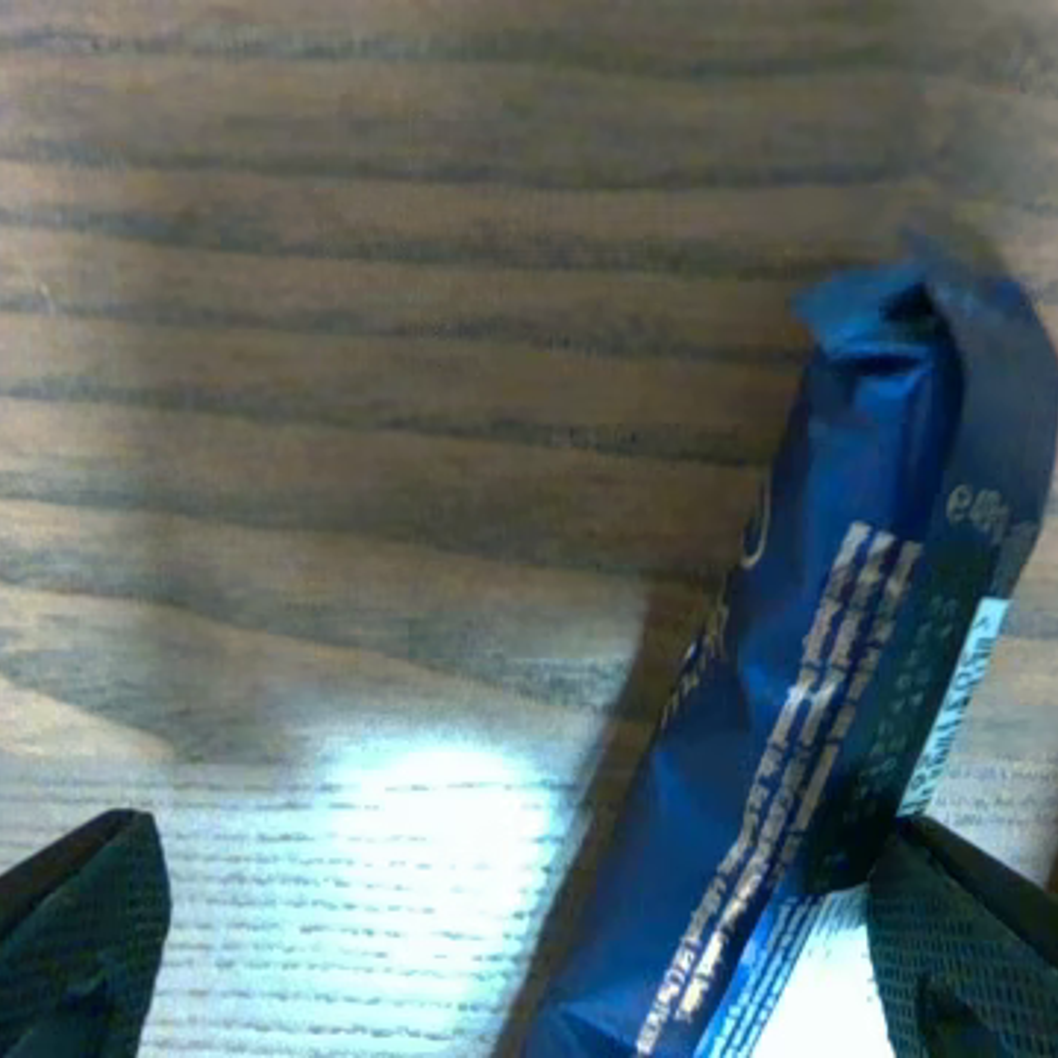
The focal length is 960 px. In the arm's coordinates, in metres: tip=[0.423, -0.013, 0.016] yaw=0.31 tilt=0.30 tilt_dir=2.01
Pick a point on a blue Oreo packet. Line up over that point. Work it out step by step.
Blue Oreo packet: pixel (891, 533)
Going straight down, the gripper lands at: (510, 763)
Gap right in the image ≈ 0.036 m
Gap up in the image ≈ 0.035 m
Image right, in the arm's axes = (cos(yaw), sin(yaw)) = (cos(0.31), sin(0.31)) = (0.952, 0.305)
Image up, in the arm's axes = (-sin(yaw), cos(yaw)) = (-0.305, 0.952)
Move = gap right · image right + gap up · image up = 0.036 · (0.952, 0.305) + 0.035 · (-0.305, 0.952) = (0.024, 0.044) m
Target = tip + move = (0.423, -0.013) + (0.024, 0.044) = (0.447, 0.031) m
Distance to move = √(0.024² + 0.044²) = 0.050 m
Lined up before the move (within 0.02 m)? 0.050 ≥ 0.02, so no
